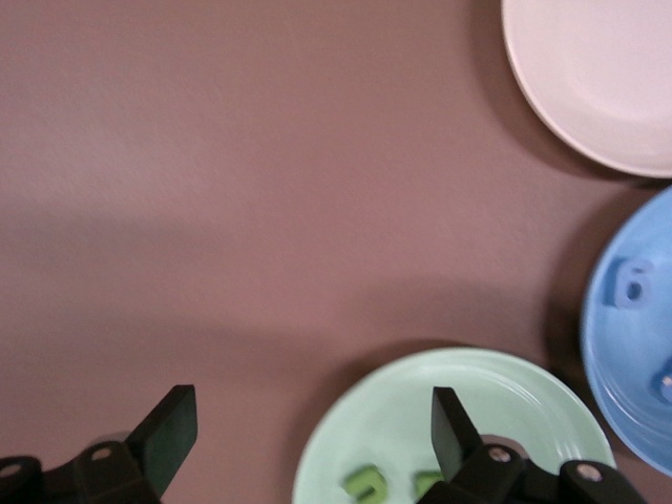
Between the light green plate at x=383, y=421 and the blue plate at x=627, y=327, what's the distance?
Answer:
17.0 centimeters
